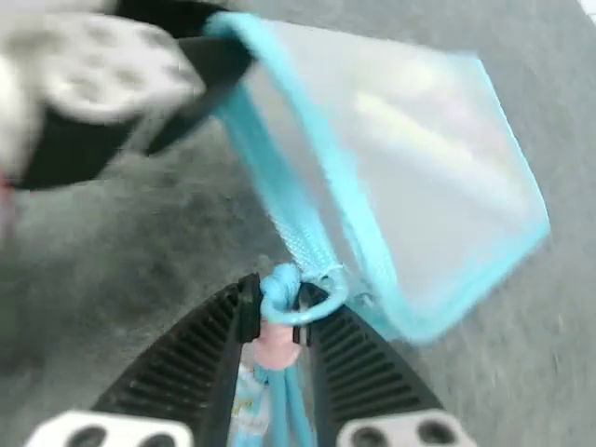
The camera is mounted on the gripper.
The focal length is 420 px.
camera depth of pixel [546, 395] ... 26.5 centimetres
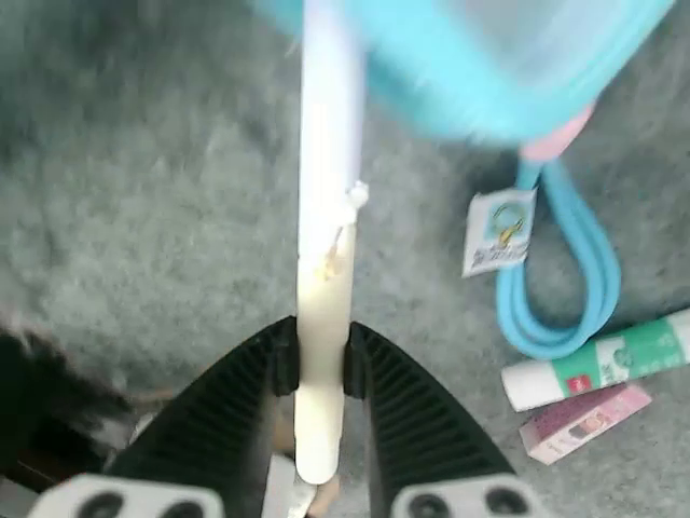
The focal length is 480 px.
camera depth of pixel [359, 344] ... 12.2 centimetres
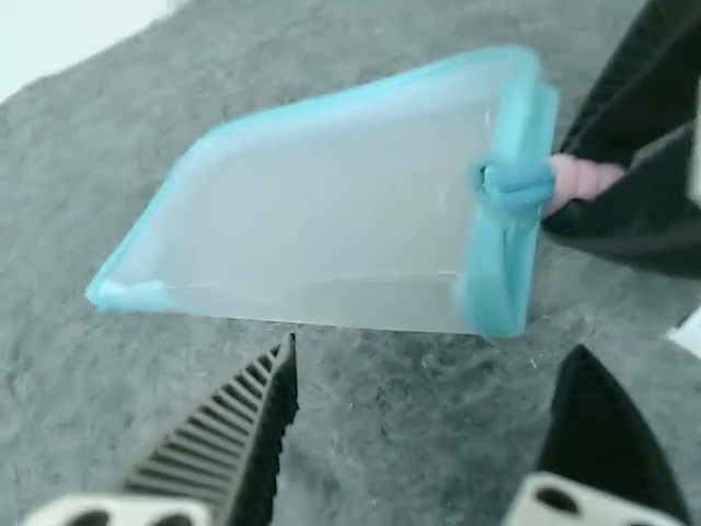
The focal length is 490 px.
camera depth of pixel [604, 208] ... 10.5 centimetres
